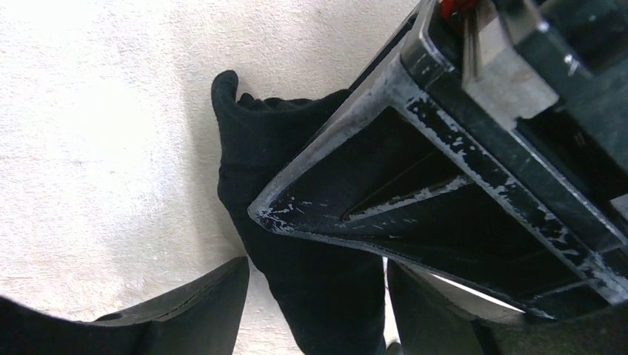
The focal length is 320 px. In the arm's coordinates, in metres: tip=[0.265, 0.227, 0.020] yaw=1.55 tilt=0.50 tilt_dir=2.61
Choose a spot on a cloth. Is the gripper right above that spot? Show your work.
Cloth: at (323, 276)
Where the gripper would land: (314, 260)
Error right in the picture ≈ -0.003 m
Error up in the picture ≈ 0.009 m, ignoring height (the point only appears below the landing spot because of the viewpoint)
Picture right, in the arm's axes = (cos(yaw), sin(yaw)) = (cos(1.55), sin(1.55)) = (0.021, 1.000)
Picture up, in the arm's axes = (-sin(yaw), cos(yaw)) = (-1.000, 0.021)
Move = error right * picture right + error up * picture up = -0.003 * (0.021, 1.000) + 0.009 * (-1.000, 0.021) = (-0.009, -0.003) m
Goal = tip + move = (0.265, 0.227) + (-0.009, -0.003) = (0.256, 0.224) m
Distance to move = sqrt((-0.009)^2 + (-0.003)^2) = 0.009 m
Lined up (within 0.02 m)? 0.009 < 0.02, so yes
